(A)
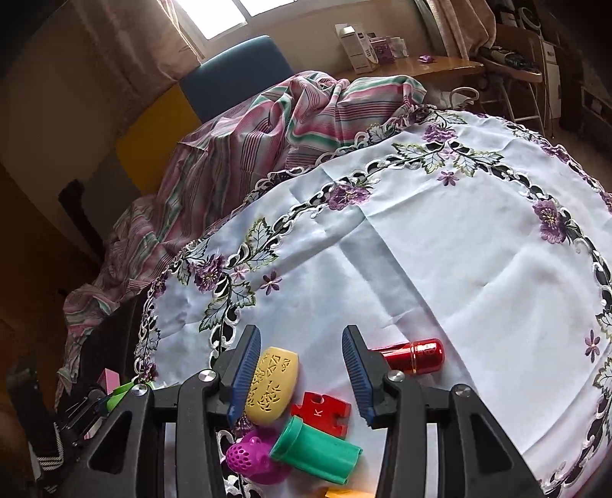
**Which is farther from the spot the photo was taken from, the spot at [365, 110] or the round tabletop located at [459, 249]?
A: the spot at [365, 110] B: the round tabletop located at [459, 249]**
A

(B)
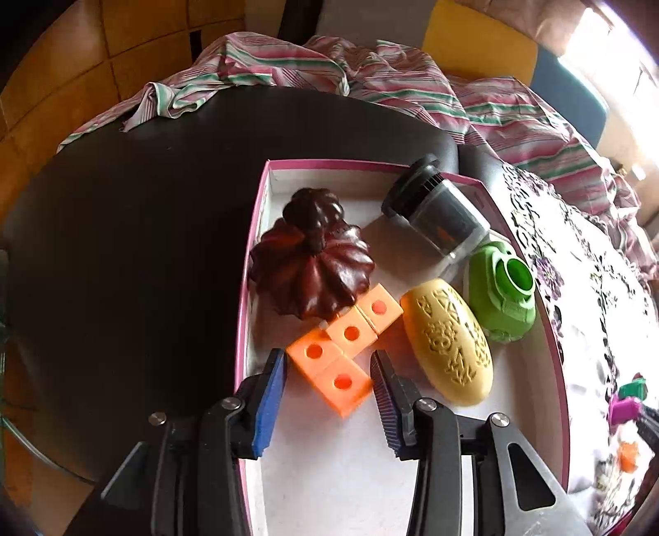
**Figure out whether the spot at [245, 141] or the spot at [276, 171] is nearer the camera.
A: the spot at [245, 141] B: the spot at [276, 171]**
B

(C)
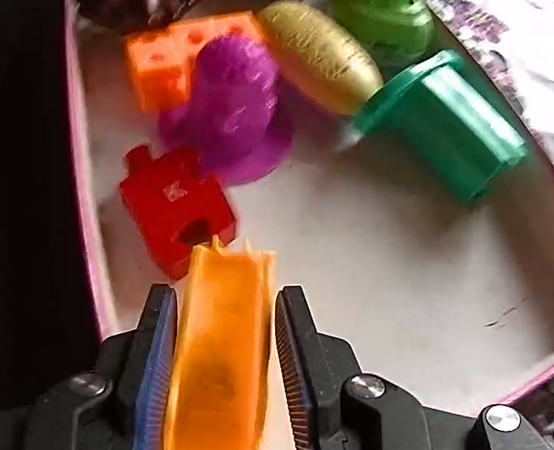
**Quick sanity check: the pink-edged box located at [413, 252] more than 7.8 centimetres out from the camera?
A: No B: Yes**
B

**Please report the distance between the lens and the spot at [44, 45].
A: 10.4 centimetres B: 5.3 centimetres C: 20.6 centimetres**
C

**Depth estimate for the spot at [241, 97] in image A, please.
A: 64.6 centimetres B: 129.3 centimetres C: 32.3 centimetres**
A

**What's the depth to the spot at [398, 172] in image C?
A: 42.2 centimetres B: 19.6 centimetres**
B

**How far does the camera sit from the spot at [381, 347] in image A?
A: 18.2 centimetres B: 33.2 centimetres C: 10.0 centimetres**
A

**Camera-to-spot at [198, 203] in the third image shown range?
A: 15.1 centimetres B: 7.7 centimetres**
A

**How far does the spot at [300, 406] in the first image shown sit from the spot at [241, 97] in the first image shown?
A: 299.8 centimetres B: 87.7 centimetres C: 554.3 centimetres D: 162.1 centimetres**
B

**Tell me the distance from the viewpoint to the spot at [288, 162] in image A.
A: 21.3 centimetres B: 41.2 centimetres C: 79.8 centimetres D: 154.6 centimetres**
B

